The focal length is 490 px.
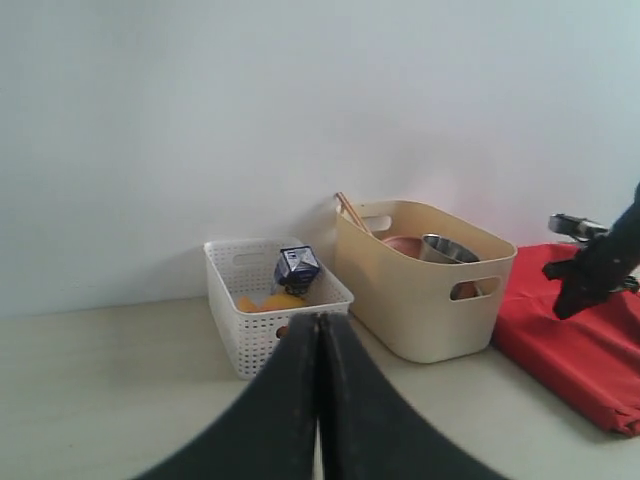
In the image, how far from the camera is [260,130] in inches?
26.67

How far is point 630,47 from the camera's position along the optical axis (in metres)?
0.868

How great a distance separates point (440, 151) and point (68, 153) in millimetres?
540

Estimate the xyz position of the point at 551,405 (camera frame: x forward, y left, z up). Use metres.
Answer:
(0.567, -0.266, -0.214)

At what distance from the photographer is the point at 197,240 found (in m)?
0.701

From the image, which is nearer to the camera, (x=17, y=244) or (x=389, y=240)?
(x=17, y=244)

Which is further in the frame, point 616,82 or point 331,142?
point 616,82

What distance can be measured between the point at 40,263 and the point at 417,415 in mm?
670

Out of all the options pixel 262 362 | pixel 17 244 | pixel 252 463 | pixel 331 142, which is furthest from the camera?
pixel 331 142

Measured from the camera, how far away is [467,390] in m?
0.581

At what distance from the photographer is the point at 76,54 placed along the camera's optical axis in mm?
567

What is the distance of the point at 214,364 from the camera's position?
1.922 ft

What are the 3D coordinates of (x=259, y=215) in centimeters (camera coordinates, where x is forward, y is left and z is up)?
(72.3, 8.7, 0.4)

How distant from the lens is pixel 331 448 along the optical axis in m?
0.083

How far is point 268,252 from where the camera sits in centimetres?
74.6

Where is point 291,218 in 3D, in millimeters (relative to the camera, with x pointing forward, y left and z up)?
(744, 41, -1)

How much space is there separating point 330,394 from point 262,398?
0.014 meters

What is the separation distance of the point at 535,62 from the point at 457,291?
433 millimetres

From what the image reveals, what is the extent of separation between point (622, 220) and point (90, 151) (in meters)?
0.658

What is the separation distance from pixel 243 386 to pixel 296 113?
36.4 cm

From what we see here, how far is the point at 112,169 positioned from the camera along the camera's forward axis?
0.625 metres

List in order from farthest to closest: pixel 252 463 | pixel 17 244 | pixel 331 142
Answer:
1. pixel 331 142
2. pixel 17 244
3. pixel 252 463
